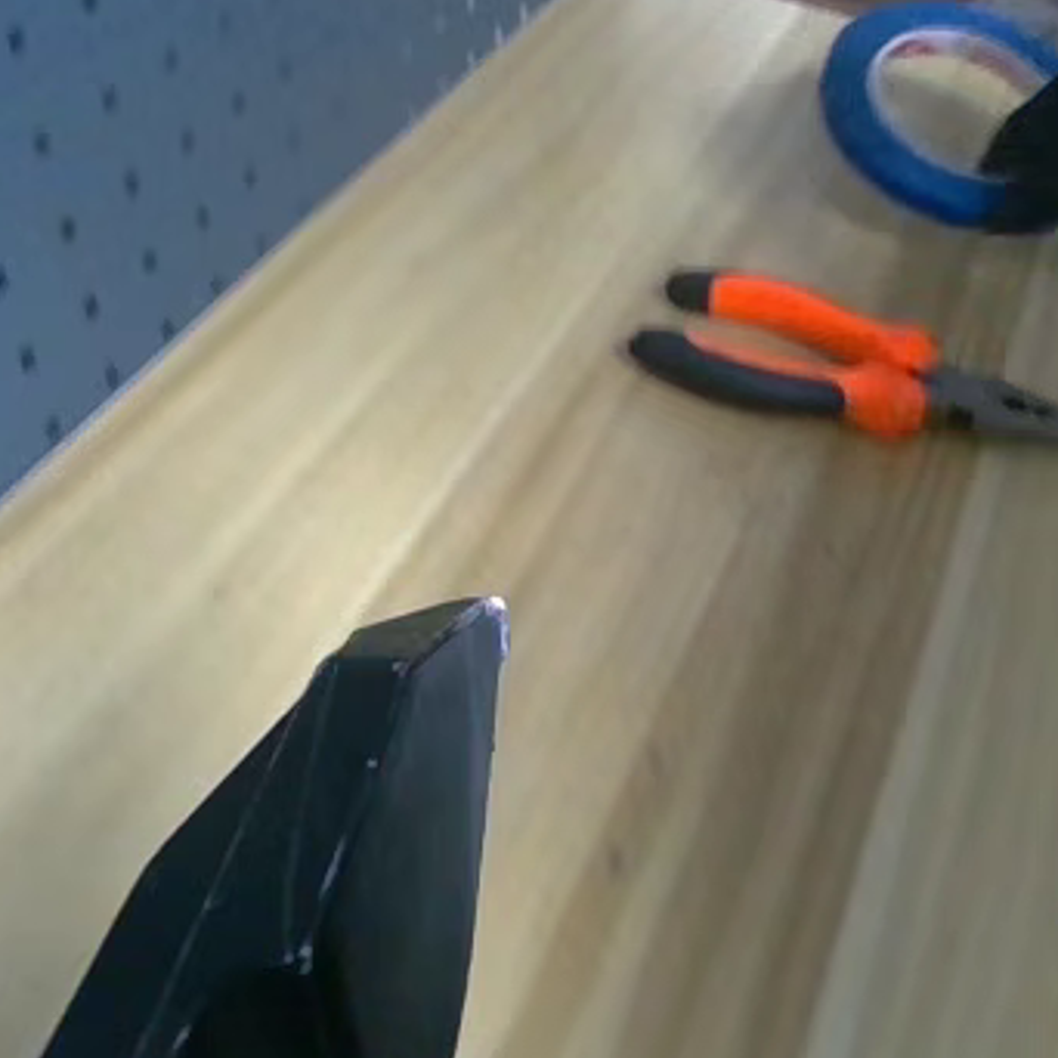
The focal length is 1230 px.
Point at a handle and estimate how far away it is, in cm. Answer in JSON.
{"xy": [774, 304], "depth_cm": 40.3}
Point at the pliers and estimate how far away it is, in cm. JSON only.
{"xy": [889, 388], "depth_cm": 37.9}
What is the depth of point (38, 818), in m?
0.257
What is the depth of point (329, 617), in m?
0.305
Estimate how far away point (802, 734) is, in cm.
30.2
